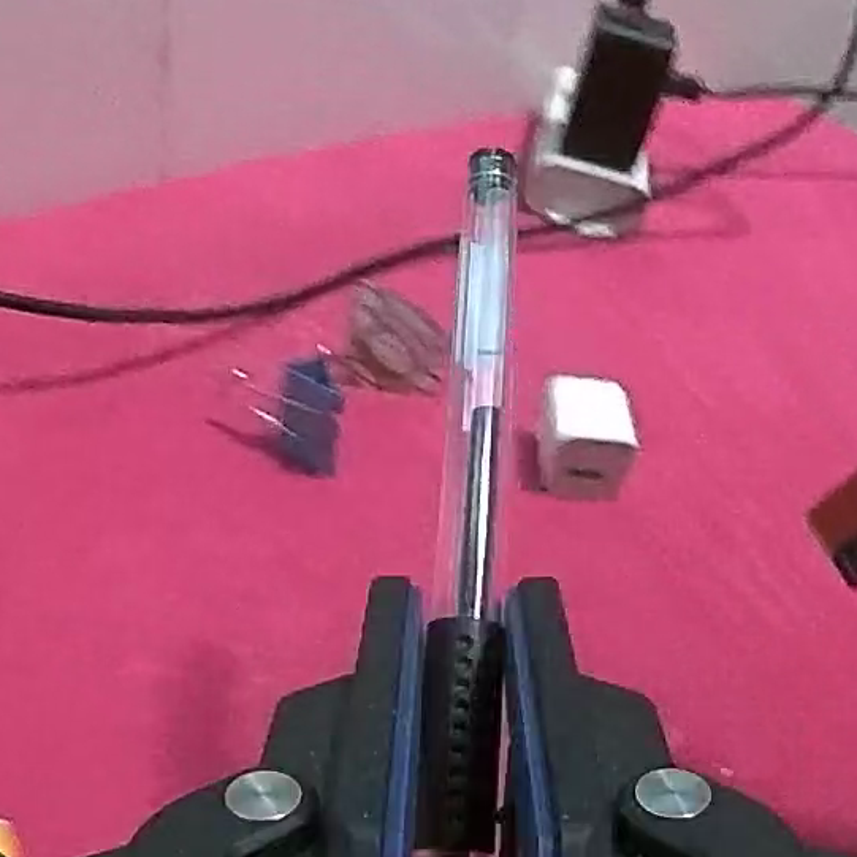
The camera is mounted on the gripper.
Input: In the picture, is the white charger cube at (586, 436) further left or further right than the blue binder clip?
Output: Right.
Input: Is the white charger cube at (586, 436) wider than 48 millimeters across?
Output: Nope.
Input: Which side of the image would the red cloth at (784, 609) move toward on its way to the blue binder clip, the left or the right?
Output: Left.
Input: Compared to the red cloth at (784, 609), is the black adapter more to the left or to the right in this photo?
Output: Left.
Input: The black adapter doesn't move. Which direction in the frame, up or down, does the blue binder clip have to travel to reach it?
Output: Up.
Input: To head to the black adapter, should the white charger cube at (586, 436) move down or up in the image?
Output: Up.
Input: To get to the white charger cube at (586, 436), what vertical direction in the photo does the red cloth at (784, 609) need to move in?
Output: Up.
